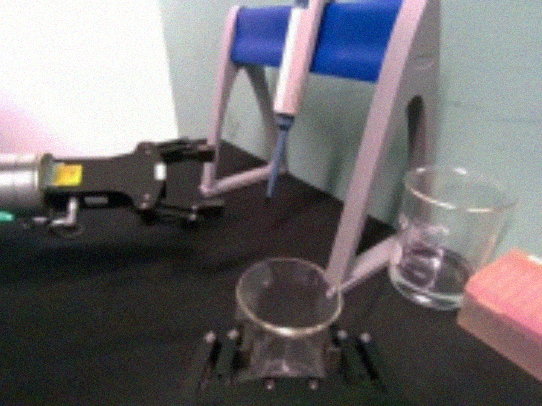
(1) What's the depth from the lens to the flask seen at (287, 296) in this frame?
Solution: 6.5 inches or so.
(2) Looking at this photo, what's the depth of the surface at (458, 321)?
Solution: The depth is 12.2 inches.
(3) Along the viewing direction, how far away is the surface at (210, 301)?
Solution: The camera is 13.4 inches from the surface at (210, 301).
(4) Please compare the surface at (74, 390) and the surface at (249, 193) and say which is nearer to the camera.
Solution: The surface at (74, 390) is nearer.
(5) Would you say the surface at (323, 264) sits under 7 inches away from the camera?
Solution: Nope.
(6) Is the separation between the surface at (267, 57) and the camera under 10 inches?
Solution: Nope.
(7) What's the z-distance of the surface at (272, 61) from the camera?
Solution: Estimated at 15.8 inches.
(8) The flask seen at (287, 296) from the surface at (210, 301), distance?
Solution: That's roughly 7.7 inches.
